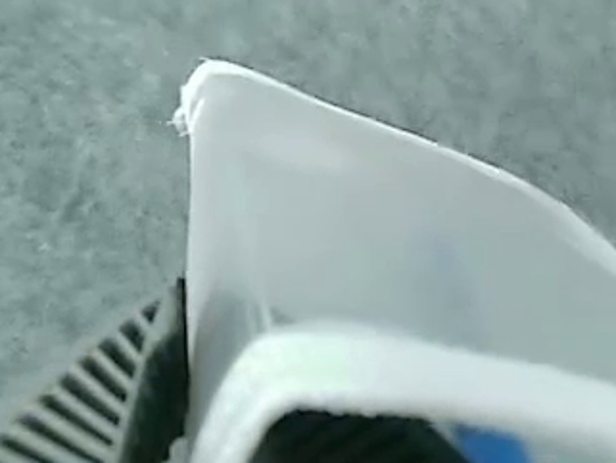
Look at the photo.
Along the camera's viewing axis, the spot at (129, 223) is 11.5 inches out.
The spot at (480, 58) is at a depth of 13.1 inches.
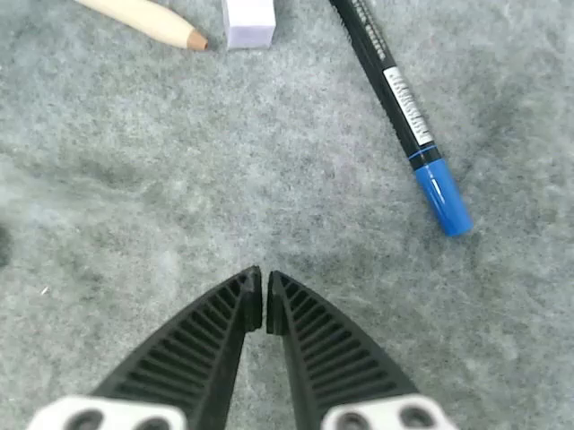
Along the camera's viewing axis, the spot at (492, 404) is 5.8 inches out.
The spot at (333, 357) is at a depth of 3.7 inches.
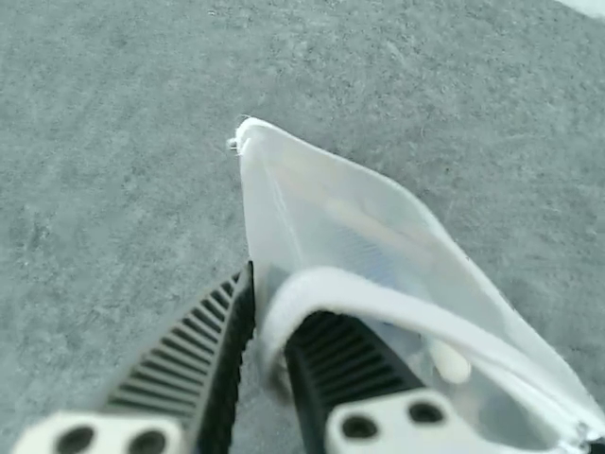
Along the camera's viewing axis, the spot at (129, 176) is 11.8 inches out.
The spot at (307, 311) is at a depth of 4.2 inches.
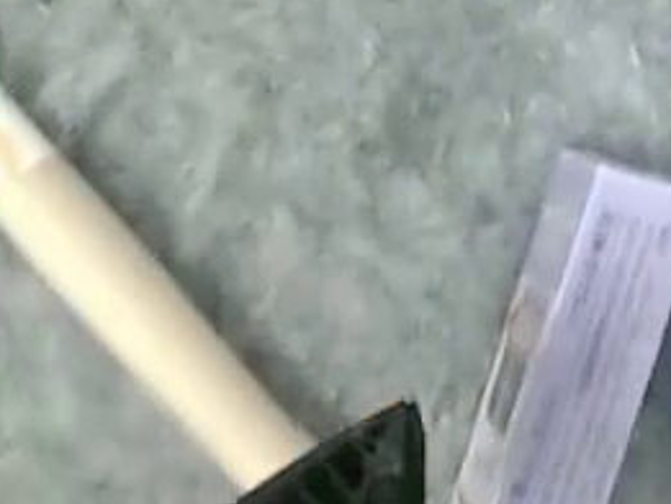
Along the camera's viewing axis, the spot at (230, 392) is 6.2 inches out.
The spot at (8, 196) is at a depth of 6.0 inches.
